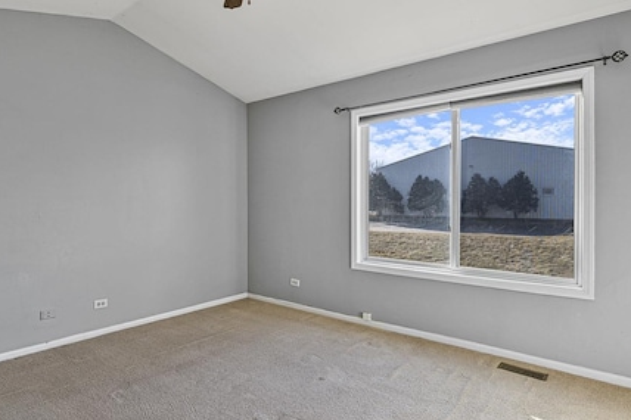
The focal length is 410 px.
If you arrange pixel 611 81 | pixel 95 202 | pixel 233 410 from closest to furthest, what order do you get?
pixel 233 410
pixel 611 81
pixel 95 202

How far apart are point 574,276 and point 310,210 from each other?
2.41 meters

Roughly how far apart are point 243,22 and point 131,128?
4.97 feet

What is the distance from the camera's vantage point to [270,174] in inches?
195

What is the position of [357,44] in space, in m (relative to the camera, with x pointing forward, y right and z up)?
(3.66, 0.35, 1.46)

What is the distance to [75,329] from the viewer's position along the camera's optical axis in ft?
11.6

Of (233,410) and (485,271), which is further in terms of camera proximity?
(485,271)

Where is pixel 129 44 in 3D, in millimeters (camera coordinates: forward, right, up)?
(3840, -1849, 1633)

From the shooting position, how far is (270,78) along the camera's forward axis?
4441 millimetres

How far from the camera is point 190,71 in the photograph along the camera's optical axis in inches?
176

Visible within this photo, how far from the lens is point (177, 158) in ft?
14.3

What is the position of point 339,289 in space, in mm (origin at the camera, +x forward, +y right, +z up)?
(4439, 227, -829)

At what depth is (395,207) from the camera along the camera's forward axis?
426 cm

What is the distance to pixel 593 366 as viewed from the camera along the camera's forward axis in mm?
3177

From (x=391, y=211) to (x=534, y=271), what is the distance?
1.32 m

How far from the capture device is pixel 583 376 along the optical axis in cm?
319

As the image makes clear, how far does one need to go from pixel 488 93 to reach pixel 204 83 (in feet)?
9.66

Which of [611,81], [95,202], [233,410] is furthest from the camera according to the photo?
[95,202]

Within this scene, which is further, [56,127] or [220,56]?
[220,56]

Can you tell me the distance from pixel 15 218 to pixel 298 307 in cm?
295

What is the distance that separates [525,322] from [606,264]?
69cm

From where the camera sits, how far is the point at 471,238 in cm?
379

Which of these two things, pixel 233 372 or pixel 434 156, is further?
pixel 434 156
